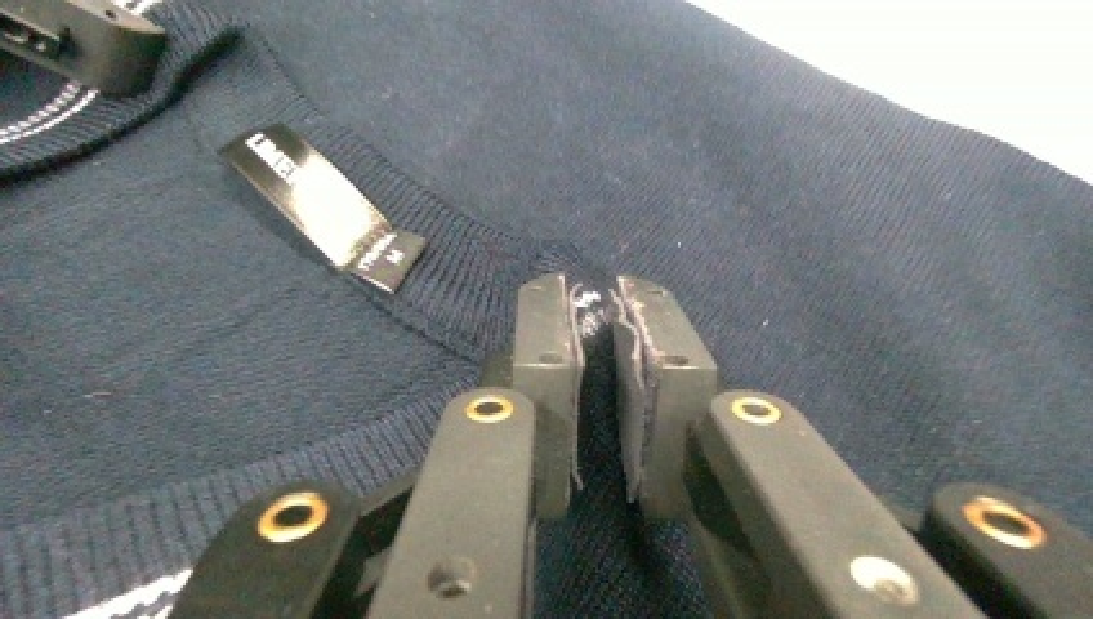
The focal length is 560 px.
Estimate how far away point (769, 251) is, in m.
0.129
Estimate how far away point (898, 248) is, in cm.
12.6
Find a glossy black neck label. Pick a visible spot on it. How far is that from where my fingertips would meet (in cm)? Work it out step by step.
Where the fingertips would meet: at (589, 341), depth ~ 11.2 cm
Glossy black neck label: at (375, 251), depth ~ 13.0 cm
Ahead = object depth - fingertip depth = 13.0 - 11.2 = 1.8 cm
Right of the fingertips ~ -4.8 cm
Down from the fingertips ~ -2.0 cm
Total distance = sqrt(ahead**2 + right**2 + down**2) = sqrt(1.8**2 + (-4.8)**2 + (-2.0)**2) = 5.5 cm
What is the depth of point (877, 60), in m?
0.174
